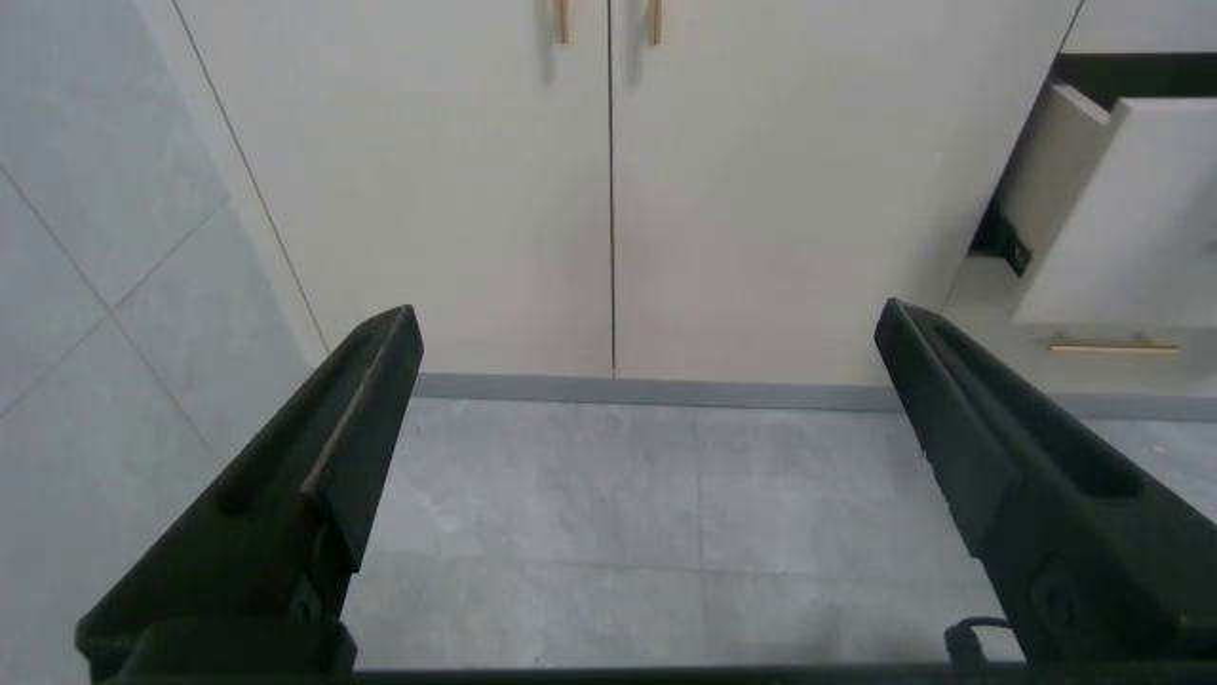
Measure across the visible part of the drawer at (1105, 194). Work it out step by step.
True span ≈ 26.8 cm
Edge pixels: (1105, 58), (1105, 326)
Span in pixels = 326 - 58 = 268 px
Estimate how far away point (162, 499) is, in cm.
63.0
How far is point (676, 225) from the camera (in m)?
0.706
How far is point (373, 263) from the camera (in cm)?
77.0
